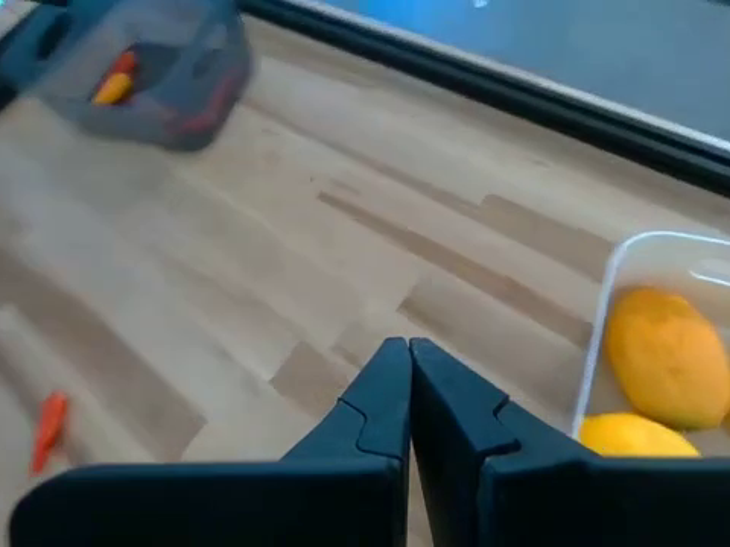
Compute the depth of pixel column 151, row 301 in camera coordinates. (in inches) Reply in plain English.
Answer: The camera sees pixel column 151, row 301 at a depth of 15.4 inches.
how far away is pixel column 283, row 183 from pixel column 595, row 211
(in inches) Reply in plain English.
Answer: The distance from pixel column 595, row 211 to pixel column 283, row 183 is 9.5 inches.
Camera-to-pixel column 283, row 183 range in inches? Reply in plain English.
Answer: In this image, the depth of pixel column 283, row 183 is roughly 16.3 inches.
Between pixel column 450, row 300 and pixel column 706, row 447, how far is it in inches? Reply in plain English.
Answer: The estimated distance from pixel column 450, row 300 to pixel column 706, row 447 is 6.4 inches.
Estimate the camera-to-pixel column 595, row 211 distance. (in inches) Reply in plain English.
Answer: The range from the camera to pixel column 595, row 211 is 13.4 inches.
